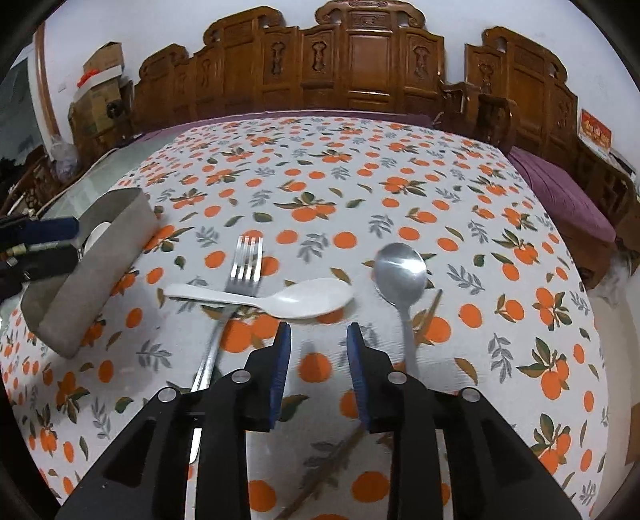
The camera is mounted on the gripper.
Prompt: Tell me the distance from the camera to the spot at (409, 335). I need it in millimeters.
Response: 154 mm

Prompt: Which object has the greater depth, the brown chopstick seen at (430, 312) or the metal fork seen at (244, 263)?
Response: the metal fork

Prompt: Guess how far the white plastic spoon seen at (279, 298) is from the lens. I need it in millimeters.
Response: 177 mm

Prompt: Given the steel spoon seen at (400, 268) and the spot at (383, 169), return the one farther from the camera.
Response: the spot at (383, 169)

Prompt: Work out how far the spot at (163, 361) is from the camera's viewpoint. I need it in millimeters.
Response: 147 mm

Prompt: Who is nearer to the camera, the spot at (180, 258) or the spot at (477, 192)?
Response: the spot at (180, 258)

